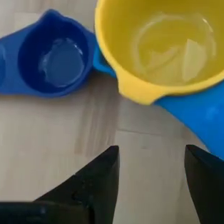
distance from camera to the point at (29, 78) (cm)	15.5
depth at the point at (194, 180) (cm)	9.0
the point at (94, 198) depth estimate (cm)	6.1
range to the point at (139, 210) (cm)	14.6
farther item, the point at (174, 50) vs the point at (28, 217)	point at (174, 50)
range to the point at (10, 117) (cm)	17.3
